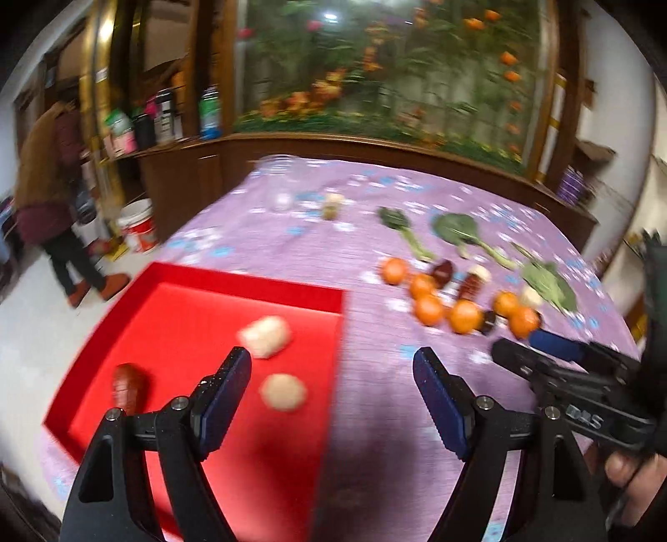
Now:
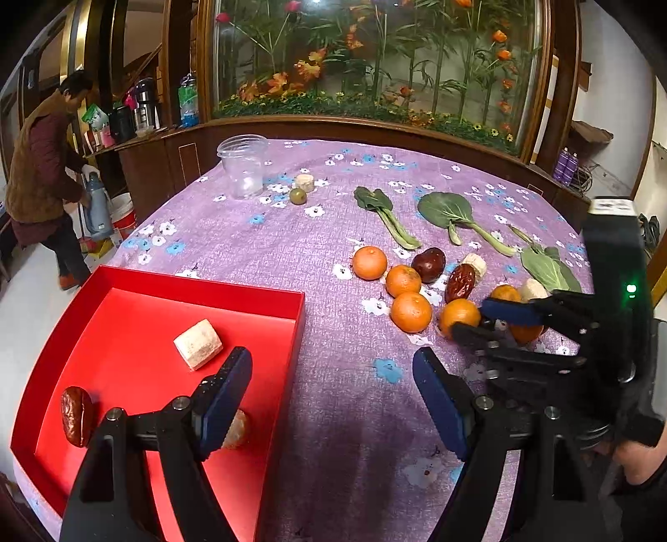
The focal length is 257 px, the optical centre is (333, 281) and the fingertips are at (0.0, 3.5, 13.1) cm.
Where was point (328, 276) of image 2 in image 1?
[359, 280]
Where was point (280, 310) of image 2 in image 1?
[326, 305]
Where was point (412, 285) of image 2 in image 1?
[430, 289]
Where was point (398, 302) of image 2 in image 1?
[419, 301]
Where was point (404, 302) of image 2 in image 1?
[423, 301]
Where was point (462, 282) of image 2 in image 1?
[470, 288]
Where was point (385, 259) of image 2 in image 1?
[406, 268]
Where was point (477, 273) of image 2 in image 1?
[483, 281]
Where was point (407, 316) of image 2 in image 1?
[426, 312]
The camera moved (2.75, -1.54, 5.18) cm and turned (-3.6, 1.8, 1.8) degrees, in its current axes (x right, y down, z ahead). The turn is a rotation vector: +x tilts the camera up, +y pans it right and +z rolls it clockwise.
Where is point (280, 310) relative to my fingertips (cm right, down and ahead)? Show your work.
In image 1: (326, 305)
Lens distortion: small
With the camera's turn undone = (326, 305) rotated by (3.6, -1.8, -1.8) degrees = (318, 289)
Parallax in x = 318 - 280 = 38 px
Pixels from centre = 318 - 333 = -15 px
Depth = (focal length * move right - pixels from centre * move ahead) / parallax = (257 * 2.75 - (-15) * 5.18) / 38 = (706.75 - (-77.7)) / 38 = 784.45 / 38 = 20.6 cm
Right of the camera ~ -4.3 cm
Down from the camera ~ 2.5 cm
Offset = (right, down, depth) - fingertips = (-4.3, 2.5, 20.6) - (0.0, 3.5, 13.1) = (-4.3, -1.0, 7.5) cm
Between the fingers? no
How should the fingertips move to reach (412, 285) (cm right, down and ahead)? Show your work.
In image 1: (430, 289)
Lens distortion: small
With the camera's turn undone = (430, 289) rotated by (3.6, -1.8, -1.8) degrees = (421, 270)
Parallax in y = 270 - 285 = -15 px
Pixels from centre = 270 - 281 = -11 px
Depth = (focal length * move down - pixels from centre * move ahead) / parallax = (257 * (-1.54) - (-11) * 5.18) / (-15) = (-395.78 - (-56.98)) / (-15) = -338.8 / (-15) = 22.6 cm
Right of the camera ~ 7.3 cm
Down from the camera ~ 0.4 cm
Offset = (right, down, depth) - fingertips = (7.3, 0.4, 22.6) - (0.0, 3.5, 13.1) = (7.3, -3.1, 9.5) cm
Between the fingers? no
